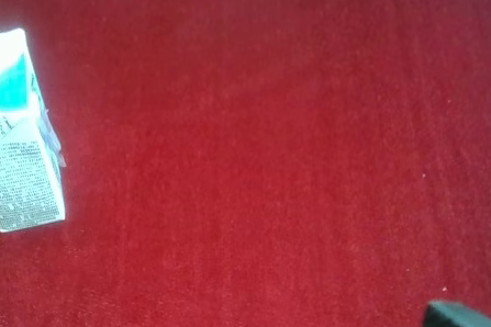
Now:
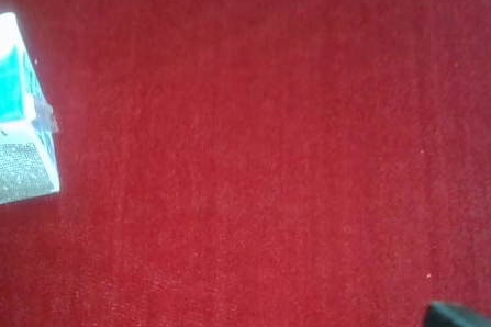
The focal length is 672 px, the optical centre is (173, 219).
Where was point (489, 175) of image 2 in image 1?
out of view
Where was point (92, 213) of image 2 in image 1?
[96, 238]
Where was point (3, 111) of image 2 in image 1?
[9, 102]
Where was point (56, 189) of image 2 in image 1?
[61, 216]
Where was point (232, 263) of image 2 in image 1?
[238, 282]
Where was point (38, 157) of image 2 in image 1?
[43, 164]
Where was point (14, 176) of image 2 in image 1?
[19, 189]
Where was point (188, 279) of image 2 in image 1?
[193, 298]
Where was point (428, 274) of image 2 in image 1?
[444, 288]
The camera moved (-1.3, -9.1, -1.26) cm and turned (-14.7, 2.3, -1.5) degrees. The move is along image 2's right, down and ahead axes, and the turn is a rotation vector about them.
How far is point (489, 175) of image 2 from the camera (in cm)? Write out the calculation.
Same point in image 1: out of view, so can't triangulate
Depth ~ 43.2 cm
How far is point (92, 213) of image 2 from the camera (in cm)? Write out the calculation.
Same point in image 1: (96, 238)
Lens distortion: small
Without the rotation = (96, 238) rotated by (14.7, -2.3, 1.5) degrees = (68, 60)
Disparity in y = 60 - 213 = -153 px
Pixels from centre = 60 - 219 = -159 px
Depth = (focal length * move down - pixels from centre * move ahead) / disparity = (672 * (-9.1) - (-159) * (-1.26)) / (-153) = (-6115.2 - 200.34) / (-153) = -6315.54 / (-153) = 41.3 cm
